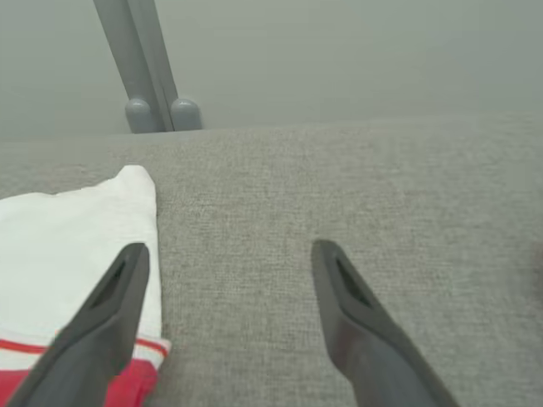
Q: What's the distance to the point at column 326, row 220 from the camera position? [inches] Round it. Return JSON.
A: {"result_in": 7}
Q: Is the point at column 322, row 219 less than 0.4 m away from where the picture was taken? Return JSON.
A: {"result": true}
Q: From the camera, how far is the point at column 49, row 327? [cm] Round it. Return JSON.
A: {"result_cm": 15}
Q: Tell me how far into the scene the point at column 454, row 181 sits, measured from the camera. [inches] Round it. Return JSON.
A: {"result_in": 8}
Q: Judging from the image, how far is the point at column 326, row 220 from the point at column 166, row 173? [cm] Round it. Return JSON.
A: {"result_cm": 10}
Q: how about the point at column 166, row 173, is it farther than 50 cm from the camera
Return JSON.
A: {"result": false}
